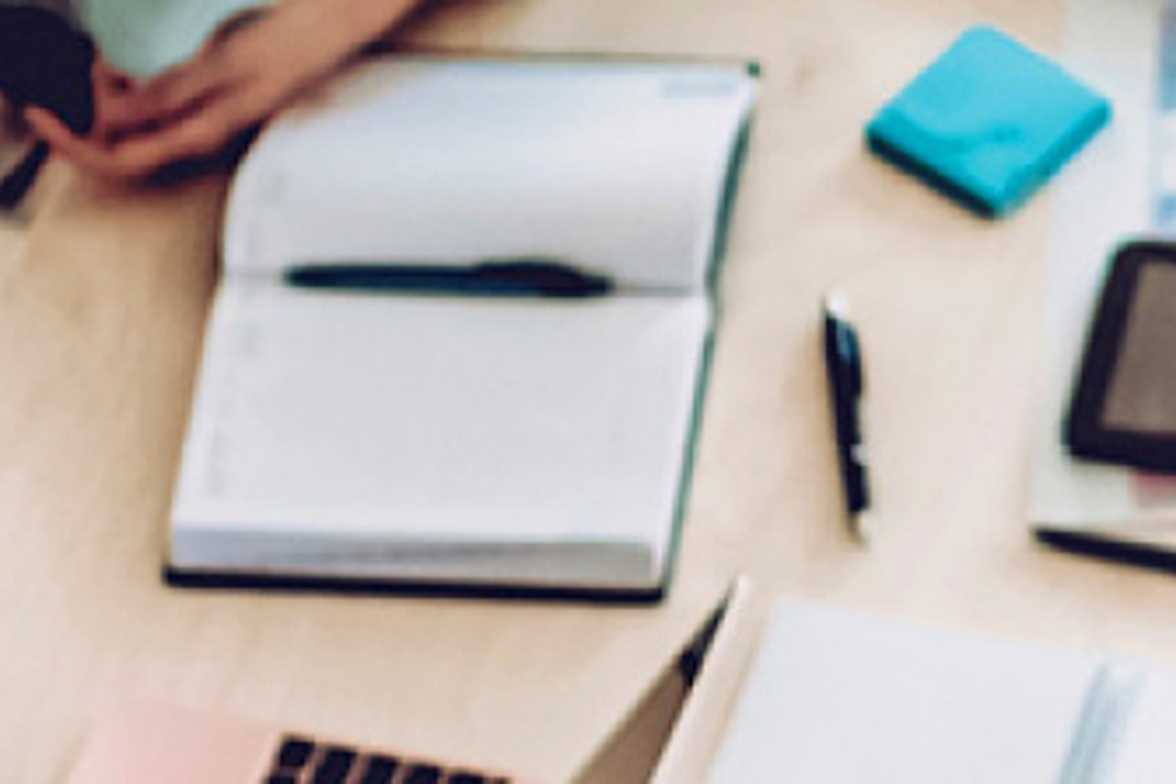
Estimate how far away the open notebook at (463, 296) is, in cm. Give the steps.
Opposite edges: (204, 332), (714, 332)
True size ~ 25.4 cm
Apparent size = 714 - 204 = 510 px
Focal length ~ 7520 px
Distance from the camera = focal length * true size / apparent size = 7520 * 25.4 / 510 = 374.5 cm
